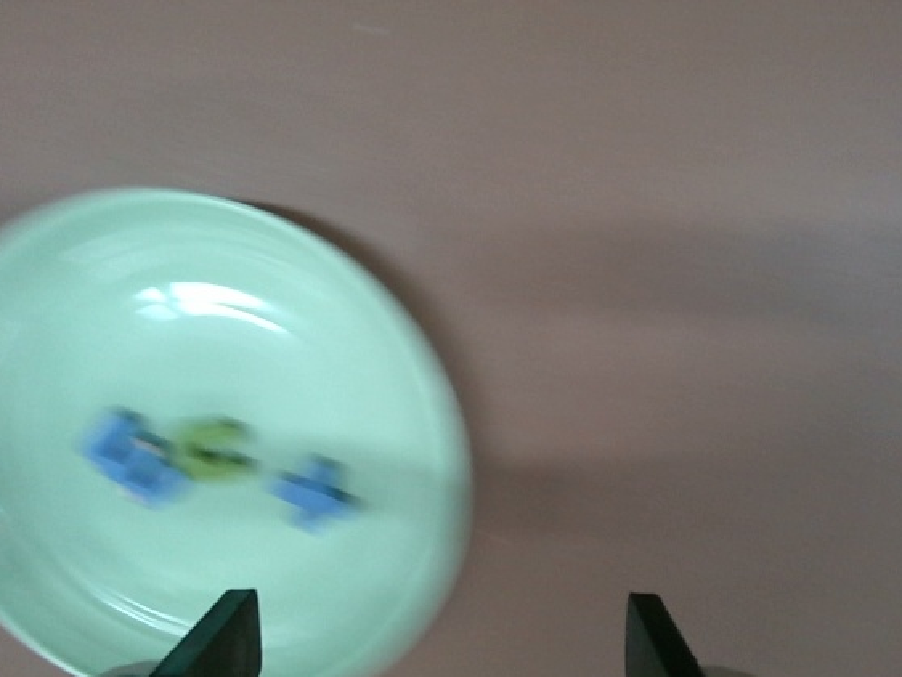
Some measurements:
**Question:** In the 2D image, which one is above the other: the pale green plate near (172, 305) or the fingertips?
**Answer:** the pale green plate near (172, 305)

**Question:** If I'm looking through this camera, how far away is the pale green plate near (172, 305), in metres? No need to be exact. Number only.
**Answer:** 0.23

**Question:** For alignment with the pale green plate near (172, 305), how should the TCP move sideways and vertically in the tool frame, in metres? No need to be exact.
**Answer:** 0.11 left, 0.09 up

